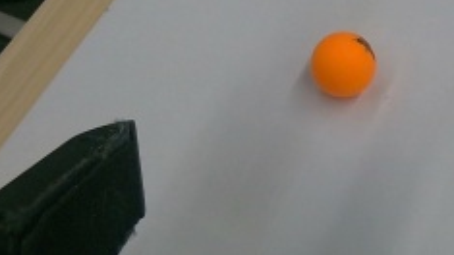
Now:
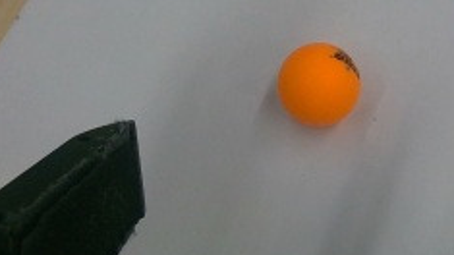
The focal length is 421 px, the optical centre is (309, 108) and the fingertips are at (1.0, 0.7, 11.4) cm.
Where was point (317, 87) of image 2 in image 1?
[342, 62]
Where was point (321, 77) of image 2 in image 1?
[345, 55]
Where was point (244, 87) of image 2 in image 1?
[282, 69]
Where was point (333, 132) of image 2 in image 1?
[351, 107]
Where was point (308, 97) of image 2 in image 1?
[334, 70]
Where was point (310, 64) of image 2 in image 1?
[337, 45]
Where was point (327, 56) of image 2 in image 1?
[350, 40]
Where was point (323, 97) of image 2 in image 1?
[346, 70]
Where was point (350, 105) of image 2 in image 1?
[367, 80]
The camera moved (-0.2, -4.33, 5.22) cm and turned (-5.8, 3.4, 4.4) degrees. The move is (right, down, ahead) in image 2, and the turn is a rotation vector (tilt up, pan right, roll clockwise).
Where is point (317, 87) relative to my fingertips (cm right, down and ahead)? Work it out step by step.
In image 1: (342, 62)
Lens distortion: small
Without the rotation = (342, 62) rotated by (5.8, -3.4, -4.4) degrees = (312, 17)
Parallax in y = 17 - 87 = -70 px
Pixels from centre = 17 - 108 = -91 px
Depth = (focal length * move down - pixels from centre * move ahead) / parallax = (421 * (-4.33) - (-91) * 5.22) / (-70) = (-1822.93 - (-475.02)) / (-70) = -1347.91 / (-70) = 19.3 cm
Right of the camera = (x - centre x) * depth / focal length = (317 - 309) * 19.3 / 421 = 0.4 cm
Down from the camera = (y - centre y) * depth / focal length = (87 - 108) * 19.3 / 421 = -1.0 cm
Offset = (right, down, depth) - fingertips = (0.4, -1.0, 19.3) - (1.0, 0.7, 11.4) = (-0.6, -1.7, 7.9) cm
Between the fingers? no
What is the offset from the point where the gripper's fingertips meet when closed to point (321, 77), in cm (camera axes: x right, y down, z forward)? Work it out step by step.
In image 1: (345, 55)
Lens distortion: small
Without the rotation = (345, 55) rotated by (5.8, -3.4, -4.4) degrees = (314, 10)
Parallax in y = 10 - 77 = -67 px
Pixels from centre = 10 - 108 = -98 px
Depth = (focal length * move down - pixels from centre * move ahead) / parallax = (421 * (-4.33) - (-98) * 5.22) / (-67) = (-1822.93 - (-511.56)) / (-67) = -1311.37 / (-67) = 19.6 cm
Right of the camera = (x - centre x) * depth / focal length = (321 - 309) * 19.6 / 421 = 0.6 cm
Down from the camera = (y - centre y) * depth / focal length = (77 - 108) * 19.6 / 421 = -1.4 cm
Offset = (right, down, depth) - fingertips = (0.6, -1.4, 19.6) - (1.0, 0.7, 11.4) = (-0.4, -2.1, 8.2) cm
Between the fingers? no
